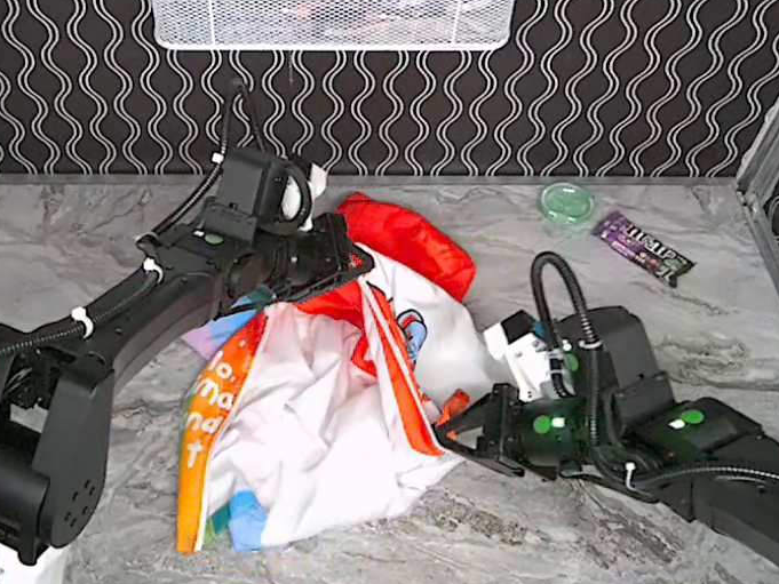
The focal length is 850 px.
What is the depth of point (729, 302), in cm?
109.2
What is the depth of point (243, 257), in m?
0.732
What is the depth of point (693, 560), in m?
0.888
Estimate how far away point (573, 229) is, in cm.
116.5
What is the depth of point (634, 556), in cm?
88.9
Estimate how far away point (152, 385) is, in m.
1.015
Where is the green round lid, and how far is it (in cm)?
(571, 209), 117.8 cm
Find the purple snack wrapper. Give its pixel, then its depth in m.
(614, 228), 1.150 m
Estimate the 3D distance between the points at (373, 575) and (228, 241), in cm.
38.8
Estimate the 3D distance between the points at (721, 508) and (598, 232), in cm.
63.7
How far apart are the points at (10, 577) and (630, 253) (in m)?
0.872
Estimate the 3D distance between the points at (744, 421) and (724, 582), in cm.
35.9
